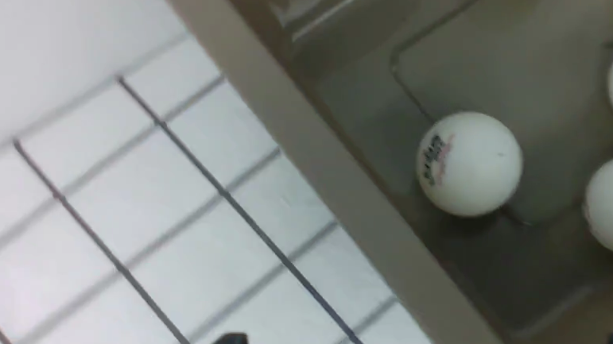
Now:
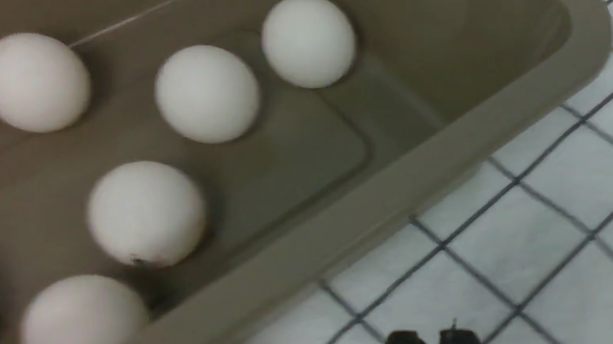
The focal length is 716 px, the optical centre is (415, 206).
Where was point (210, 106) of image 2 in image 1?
out of view
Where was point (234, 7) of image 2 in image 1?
out of view
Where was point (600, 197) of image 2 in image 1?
out of view
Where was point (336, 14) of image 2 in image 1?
out of view
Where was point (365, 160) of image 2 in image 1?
out of view
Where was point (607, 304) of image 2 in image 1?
out of view
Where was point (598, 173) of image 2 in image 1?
out of view
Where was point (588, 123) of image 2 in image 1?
out of view
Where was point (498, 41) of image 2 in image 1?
out of view
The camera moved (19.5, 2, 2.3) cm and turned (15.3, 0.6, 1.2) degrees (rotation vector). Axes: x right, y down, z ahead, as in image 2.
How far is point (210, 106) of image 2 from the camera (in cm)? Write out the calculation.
Match in image 1: out of view, so can't triangulate
Estimated depth ~ 28.5 cm
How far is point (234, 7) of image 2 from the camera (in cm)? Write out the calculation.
Match in image 1: out of view, so can't triangulate
Estimated depth ~ 35.5 cm
